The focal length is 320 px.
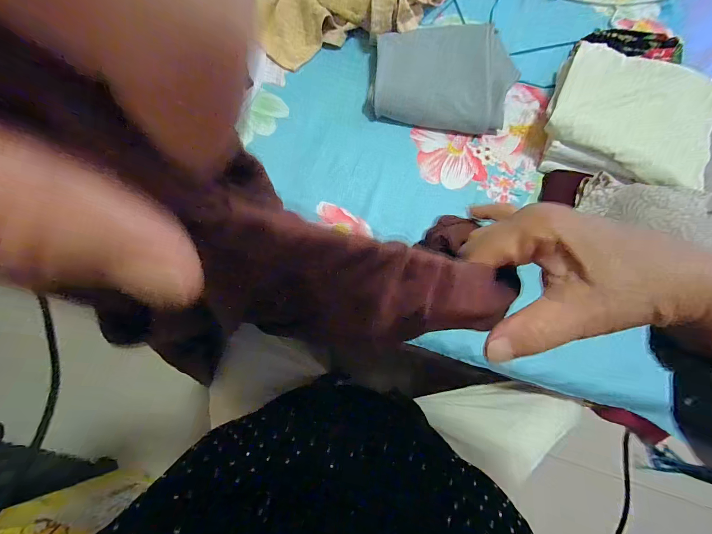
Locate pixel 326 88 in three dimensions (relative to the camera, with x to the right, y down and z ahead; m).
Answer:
(-0.060, -0.366, 0.654)

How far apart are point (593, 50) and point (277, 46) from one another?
0.621 meters

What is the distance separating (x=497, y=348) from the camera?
151 mm

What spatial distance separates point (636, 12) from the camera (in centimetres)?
75.2

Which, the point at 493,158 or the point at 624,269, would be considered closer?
the point at 624,269

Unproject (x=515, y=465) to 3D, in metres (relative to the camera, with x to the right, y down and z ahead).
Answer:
(0.235, 0.292, 0.470)

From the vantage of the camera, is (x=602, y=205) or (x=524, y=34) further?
(x=524, y=34)

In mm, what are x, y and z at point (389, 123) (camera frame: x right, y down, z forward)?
(64, -277, 619)

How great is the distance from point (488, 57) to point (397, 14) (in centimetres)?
19.8

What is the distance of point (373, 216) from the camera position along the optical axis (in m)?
0.545

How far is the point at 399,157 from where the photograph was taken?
0.590 metres

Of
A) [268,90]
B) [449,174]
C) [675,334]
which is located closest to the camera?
[675,334]

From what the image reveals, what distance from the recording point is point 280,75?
26.00 inches

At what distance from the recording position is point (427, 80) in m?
0.601

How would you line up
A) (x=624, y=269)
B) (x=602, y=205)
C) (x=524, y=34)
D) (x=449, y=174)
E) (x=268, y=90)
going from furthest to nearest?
(x=524, y=34)
(x=268, y=90)
(x=449, y=174)
(x=602, y=205)
(x=624, y=269)

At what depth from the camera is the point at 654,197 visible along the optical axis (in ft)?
1.459

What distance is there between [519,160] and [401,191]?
0.765 feet

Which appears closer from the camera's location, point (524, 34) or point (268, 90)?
point (268, 90)

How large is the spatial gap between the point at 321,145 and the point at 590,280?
1.772ft

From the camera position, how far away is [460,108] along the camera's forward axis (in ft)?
1.927

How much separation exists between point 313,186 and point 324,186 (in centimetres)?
2.0

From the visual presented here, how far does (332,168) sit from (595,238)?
485mm

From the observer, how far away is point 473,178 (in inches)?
22.56
